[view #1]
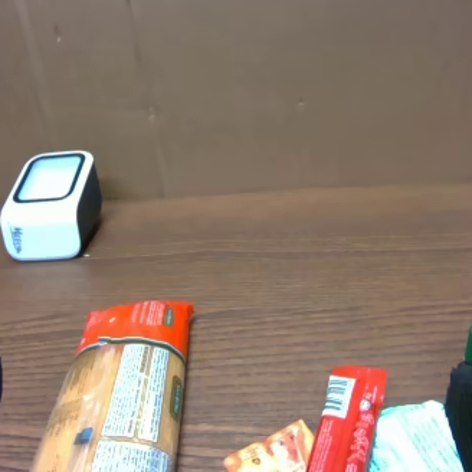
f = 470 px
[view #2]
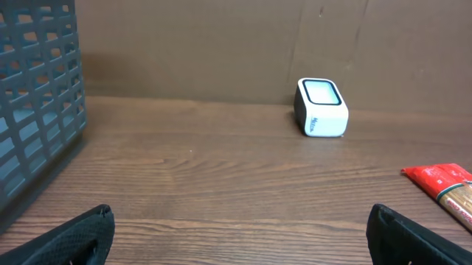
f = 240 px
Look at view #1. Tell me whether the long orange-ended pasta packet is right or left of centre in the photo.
Left

